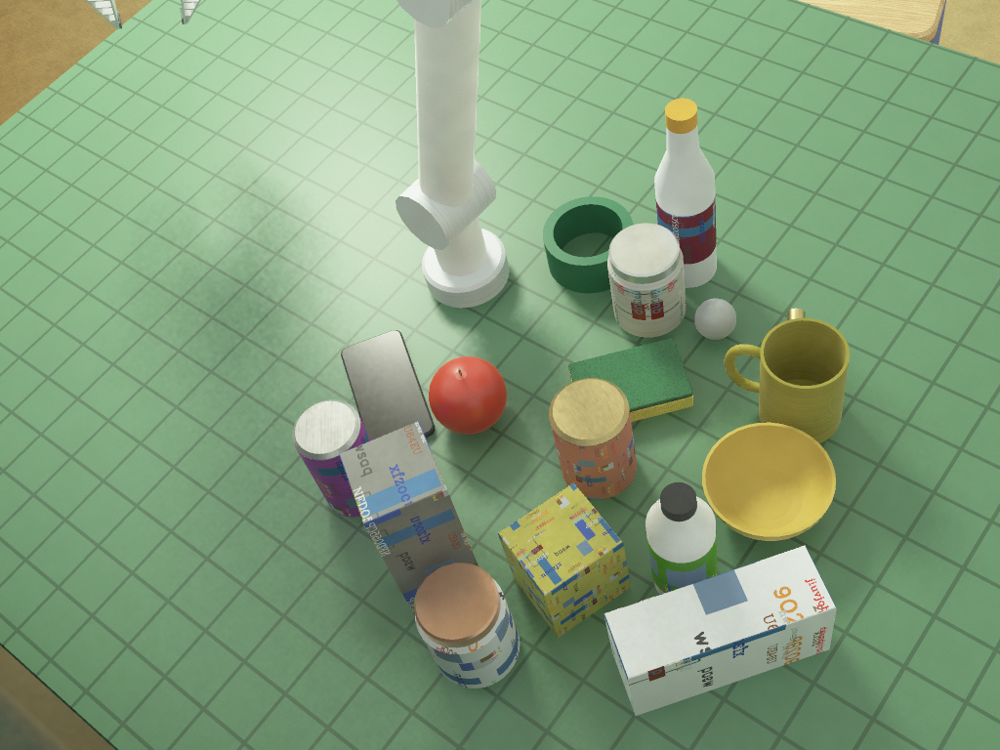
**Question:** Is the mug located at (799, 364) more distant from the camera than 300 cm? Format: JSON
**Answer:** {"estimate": false}

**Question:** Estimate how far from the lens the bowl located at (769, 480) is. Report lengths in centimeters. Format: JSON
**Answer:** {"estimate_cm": 112.7}

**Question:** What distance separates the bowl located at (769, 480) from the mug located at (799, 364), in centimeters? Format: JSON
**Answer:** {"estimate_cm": 12.4}

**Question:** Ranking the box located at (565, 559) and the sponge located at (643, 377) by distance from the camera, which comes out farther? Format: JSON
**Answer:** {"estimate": "sponge"}

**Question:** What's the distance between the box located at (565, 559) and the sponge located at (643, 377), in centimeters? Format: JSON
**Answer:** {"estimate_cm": 25.1}

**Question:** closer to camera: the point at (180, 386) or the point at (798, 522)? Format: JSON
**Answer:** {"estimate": "point at (798, 522)"}

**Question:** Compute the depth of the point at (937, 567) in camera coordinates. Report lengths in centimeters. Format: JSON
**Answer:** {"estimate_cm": 105.5}

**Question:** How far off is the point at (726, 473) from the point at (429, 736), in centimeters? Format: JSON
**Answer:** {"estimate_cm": 36.8}

